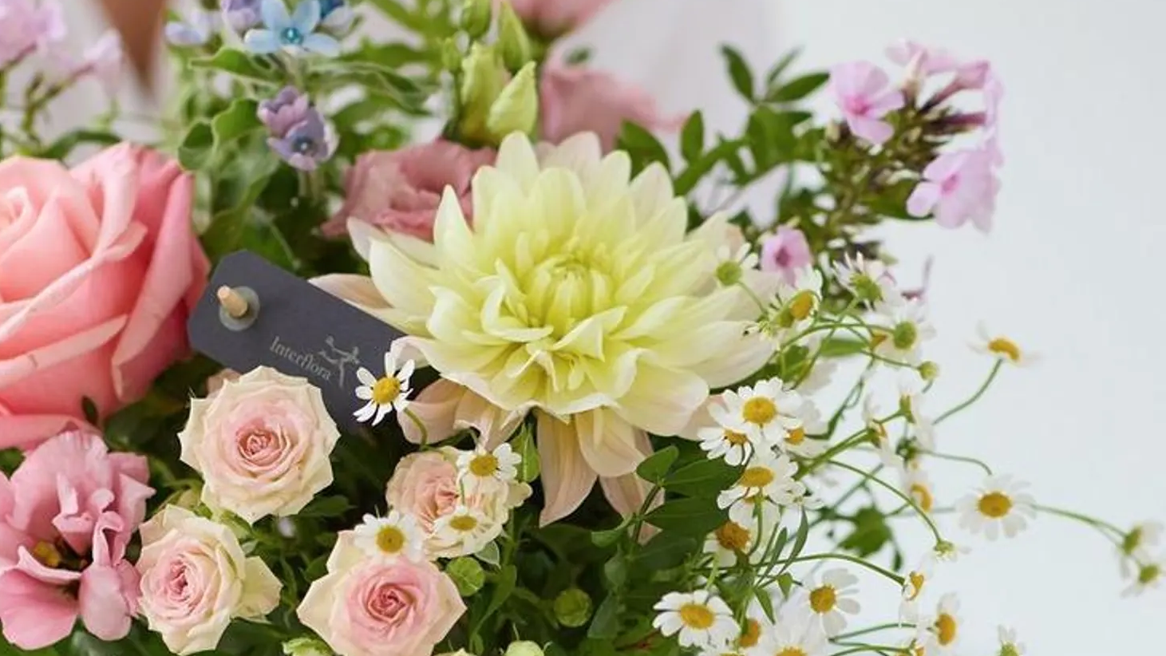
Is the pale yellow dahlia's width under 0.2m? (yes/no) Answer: yes
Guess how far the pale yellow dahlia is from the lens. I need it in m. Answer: 0.674
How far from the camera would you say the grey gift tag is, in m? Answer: 0.703
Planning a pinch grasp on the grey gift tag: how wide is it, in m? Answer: 0.023
